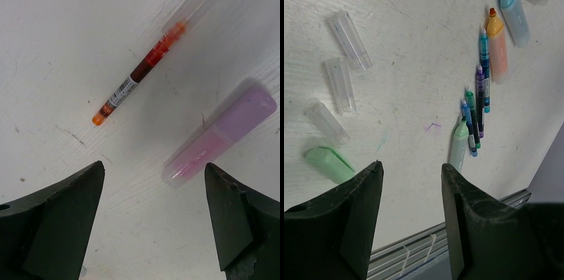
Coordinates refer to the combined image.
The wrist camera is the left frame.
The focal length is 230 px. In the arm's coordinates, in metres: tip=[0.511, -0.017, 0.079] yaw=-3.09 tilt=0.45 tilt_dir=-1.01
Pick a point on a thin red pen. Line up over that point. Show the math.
Thin red pen: pixel (135, 77)
Spot straight below the gripper: (172, 129)
Offset right in the picture ≈ -0.030 m
Offset up in the picture ≈ 0.046 m
Picture right, in the arm's axes = (cos(yaw), sin(yaw)) = (cos(-3.09), sin(-3.09)) = (-0.999, -0.052)
Picture up, in the arm's axes = (-sin(yaw), cos(yaw)) = (0.052, -0.999)
Move = offset right · picture right + offset up · picture up = -0.030 · (-0.999, -0.052) + 0.046 · (0.052, -0.999) = (0.032, -0.044) m
Goal = tip + move = (0.511, -0.017) + (0.032, -0.044) = (0.543, -0.061) m
Length of the move = √(0.032² + (-0.044)²) = 0.054 m
Lined up already (within 0.02 m)? 0.054 ≥ 0.02, so no
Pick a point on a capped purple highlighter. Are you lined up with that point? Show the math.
Capped purple highlighter: pixel (219, 143)
Spot straight below the gripper: (172, 129)
Offset right in the picture ≈ 0.041 m
Offset up in the picture ≈ -0.003 m
Picture right, in the arm's axes = (cos(yaw), sin(yaw)) = (cos(-3.09), sin(-3.09)) = (-0.999, -0.052)
Picture up, in the arm's axes = (-sin(yaw), cos(yaw)) = (0.052, -0.999)
Move = offset right · picture right + offset up · picture up = 0.041 · (-0.999, -0.052) + (-0.003) · (0.052, -0.999) = (-0.041, 0.001) m
Goal = tip + move = (0.511, -0.017) + (-0.041, 0.001) = (0.470, -0.016) m
Length of the move = √((-0.041)² + 0.001²) = 0.041 m
Lined up (within 0.02 m)? 0.041 ≥ 0.02, so no
